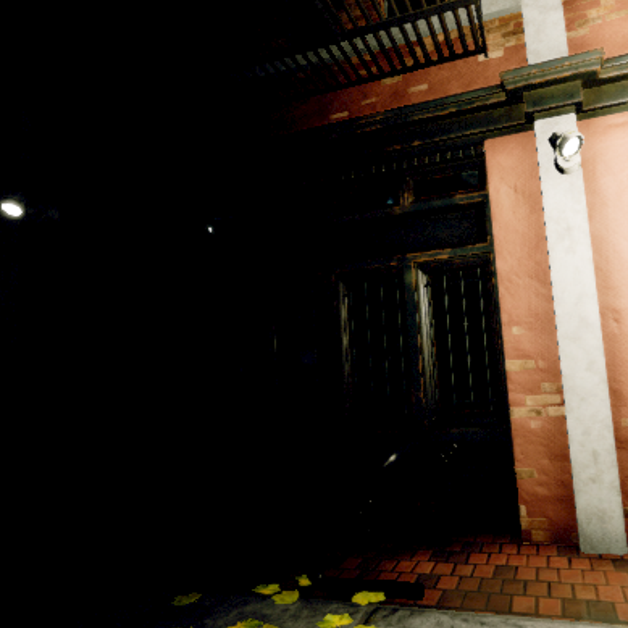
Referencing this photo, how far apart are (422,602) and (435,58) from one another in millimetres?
4042

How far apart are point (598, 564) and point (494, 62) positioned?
3.76 meters

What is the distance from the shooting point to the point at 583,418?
134 inches

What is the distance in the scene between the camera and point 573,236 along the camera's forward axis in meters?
3.52

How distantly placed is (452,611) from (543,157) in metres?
3.06

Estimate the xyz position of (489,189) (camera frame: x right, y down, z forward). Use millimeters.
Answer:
(1412, -989, 3960)

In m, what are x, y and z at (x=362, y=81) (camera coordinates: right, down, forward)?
(0.45, -2.03, 4.47)

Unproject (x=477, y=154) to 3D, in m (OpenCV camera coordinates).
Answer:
(1.35, -1.31, 4.10)

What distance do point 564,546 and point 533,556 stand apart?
32 centimetres

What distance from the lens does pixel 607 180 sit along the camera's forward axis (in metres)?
3.60

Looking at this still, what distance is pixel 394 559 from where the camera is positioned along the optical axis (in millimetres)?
3570

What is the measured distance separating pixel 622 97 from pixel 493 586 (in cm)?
346

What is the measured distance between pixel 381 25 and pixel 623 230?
2.32 meters

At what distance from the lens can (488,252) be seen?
13.4ft

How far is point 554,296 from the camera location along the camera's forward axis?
3.54m

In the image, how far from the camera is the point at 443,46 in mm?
4233

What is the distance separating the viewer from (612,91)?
11.8ft

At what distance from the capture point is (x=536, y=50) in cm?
375
